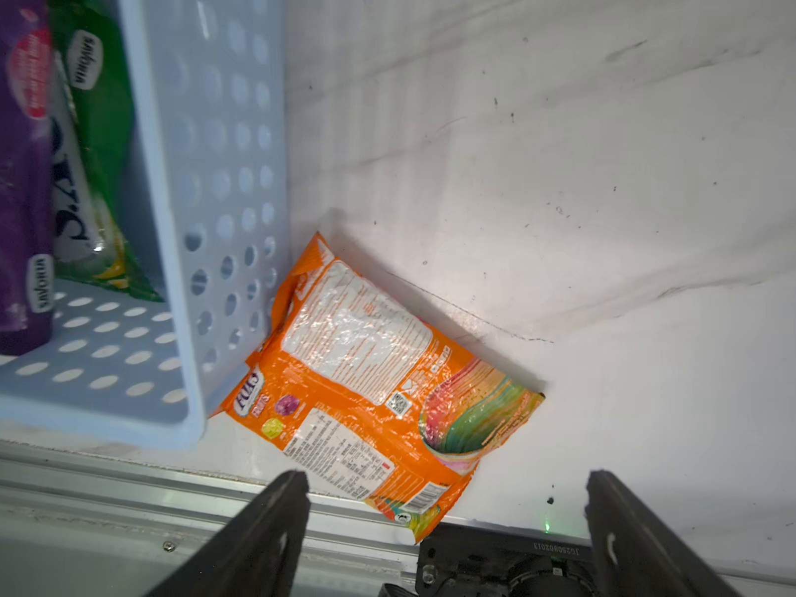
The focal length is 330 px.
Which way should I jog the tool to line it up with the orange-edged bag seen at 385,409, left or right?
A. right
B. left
B
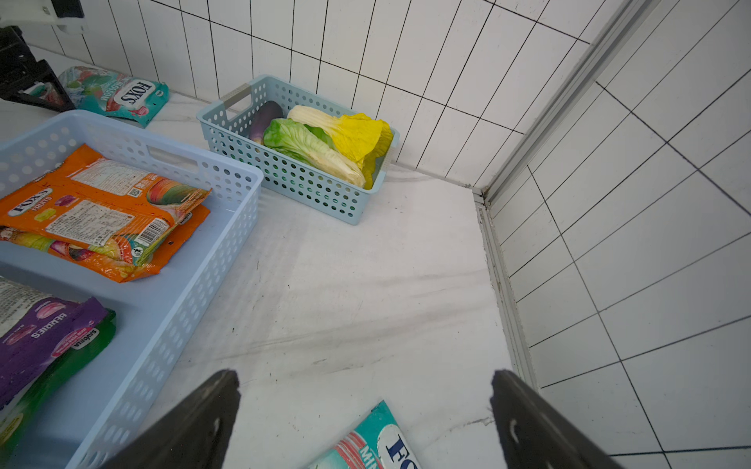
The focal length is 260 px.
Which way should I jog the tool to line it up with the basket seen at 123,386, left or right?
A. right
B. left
B
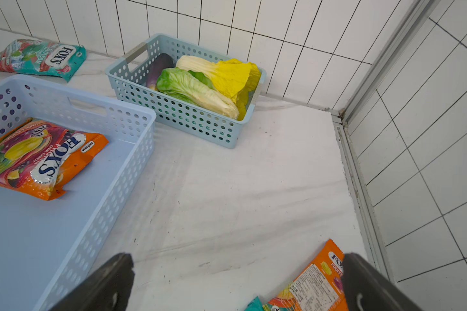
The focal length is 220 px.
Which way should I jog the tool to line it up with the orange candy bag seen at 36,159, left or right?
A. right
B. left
B
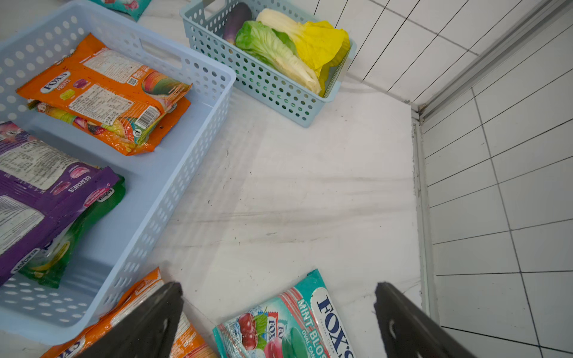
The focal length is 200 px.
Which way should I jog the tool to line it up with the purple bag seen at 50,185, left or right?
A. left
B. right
A
